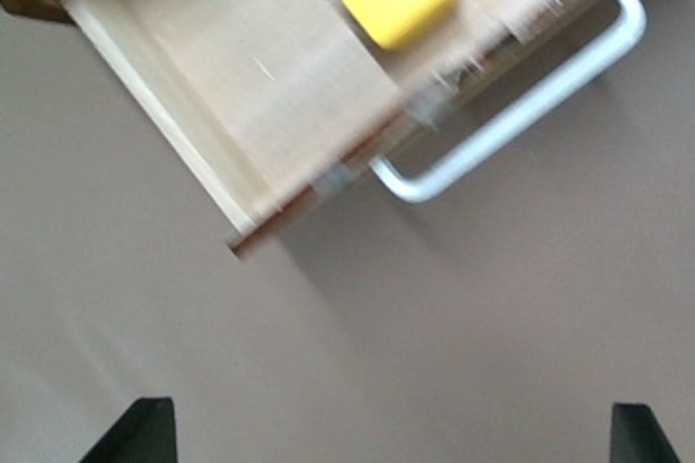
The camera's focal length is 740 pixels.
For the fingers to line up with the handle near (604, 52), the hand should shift 9.4 cm to the right.
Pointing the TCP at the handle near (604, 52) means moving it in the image up.
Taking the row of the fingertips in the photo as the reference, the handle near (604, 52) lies above it.
